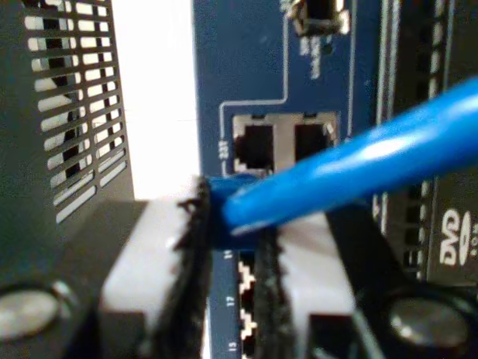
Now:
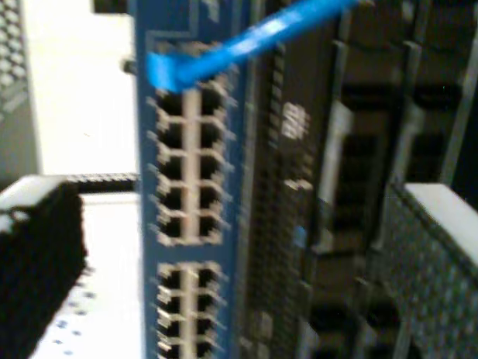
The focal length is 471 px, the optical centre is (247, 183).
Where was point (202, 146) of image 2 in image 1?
hidden
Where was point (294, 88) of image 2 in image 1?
[454, 179]
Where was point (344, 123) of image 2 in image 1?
out of view
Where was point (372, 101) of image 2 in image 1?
out of view
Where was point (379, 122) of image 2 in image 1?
out of view
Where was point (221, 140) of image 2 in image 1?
hidden
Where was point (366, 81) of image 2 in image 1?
out of view
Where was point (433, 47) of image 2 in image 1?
out of view
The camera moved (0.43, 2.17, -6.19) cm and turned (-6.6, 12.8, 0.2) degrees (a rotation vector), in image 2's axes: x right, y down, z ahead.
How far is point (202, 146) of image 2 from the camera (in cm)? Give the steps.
In image 1: hidden, so can't triangulate
Depth ≈ 19.4 cm
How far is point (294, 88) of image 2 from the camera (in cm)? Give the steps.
In image 1: (454, 179)
Lens distortion: small
Corrected for the turn = (454, 179) rotated by (6.6, -12.8, -0.2) degrees = (339, 126)
Shift in x = 339 − 294 = 45 px
Pixels from centre = 339 − 247 = 92 px
Depth = (focal length × move right − pixels from centre × move ahead) / shift = (471 × 0.43 − 92 × (-6.19)) / 45 = (202.53 − (-569.48)) / 45 = 772.01 / 45 = 17.2 cm
